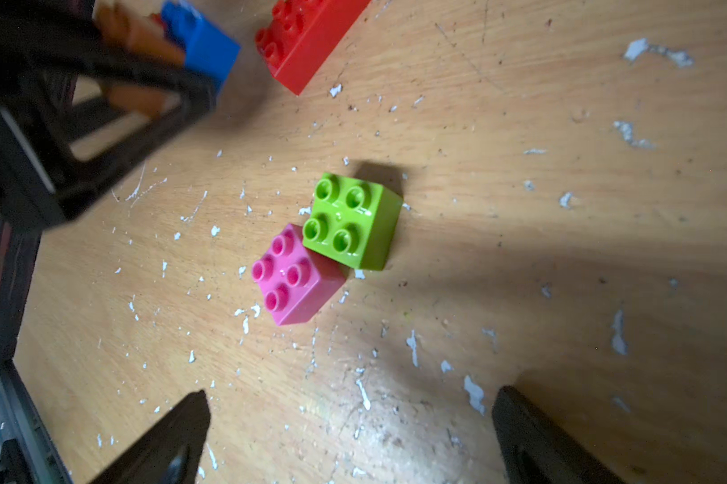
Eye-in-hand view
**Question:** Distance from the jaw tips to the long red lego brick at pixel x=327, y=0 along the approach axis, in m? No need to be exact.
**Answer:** 0.12 m

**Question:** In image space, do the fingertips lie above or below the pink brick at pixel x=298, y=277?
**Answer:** below

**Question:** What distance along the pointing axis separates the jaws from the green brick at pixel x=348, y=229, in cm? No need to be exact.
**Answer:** 4 cm

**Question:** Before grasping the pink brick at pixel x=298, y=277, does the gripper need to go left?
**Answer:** yep

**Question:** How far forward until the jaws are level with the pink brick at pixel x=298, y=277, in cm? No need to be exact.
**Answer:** 4 cm

